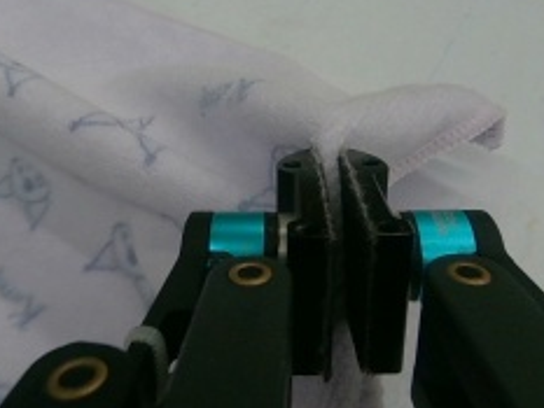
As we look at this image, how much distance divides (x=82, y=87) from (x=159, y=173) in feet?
0.207

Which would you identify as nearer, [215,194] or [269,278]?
[269,278]

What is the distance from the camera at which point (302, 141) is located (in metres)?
0.141

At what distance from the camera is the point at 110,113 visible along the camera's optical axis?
182mm

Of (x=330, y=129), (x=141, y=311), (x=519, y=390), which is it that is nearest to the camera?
(x=519, y=390)

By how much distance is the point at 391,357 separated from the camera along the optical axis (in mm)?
81

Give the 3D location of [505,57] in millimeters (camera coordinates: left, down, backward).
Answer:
(-101, -64, -214)

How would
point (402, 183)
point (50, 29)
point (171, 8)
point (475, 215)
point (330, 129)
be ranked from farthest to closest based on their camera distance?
point (171, 8) → point (50, 29) → point (402, 183) → point (330, 129) → point (475, 215)

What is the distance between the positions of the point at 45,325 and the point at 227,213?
0.096 meters

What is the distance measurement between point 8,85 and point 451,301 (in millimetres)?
162

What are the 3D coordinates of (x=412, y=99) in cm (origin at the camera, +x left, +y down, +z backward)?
(-3.9, -2.9, -13.9)

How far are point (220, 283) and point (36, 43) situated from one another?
0.184 meters

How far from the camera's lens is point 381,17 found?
0.233 meters

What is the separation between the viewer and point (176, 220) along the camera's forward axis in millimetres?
164

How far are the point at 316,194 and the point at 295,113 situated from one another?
56 millimetres

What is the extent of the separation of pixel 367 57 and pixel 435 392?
172 millimetres

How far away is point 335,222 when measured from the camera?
96 mm

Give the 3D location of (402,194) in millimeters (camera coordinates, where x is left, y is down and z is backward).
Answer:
(-45, -3, -176)

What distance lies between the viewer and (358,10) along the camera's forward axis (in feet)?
0.776

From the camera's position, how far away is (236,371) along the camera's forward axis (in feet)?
0.180

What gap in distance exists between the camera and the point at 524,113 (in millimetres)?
195

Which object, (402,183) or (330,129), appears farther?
(402,183)
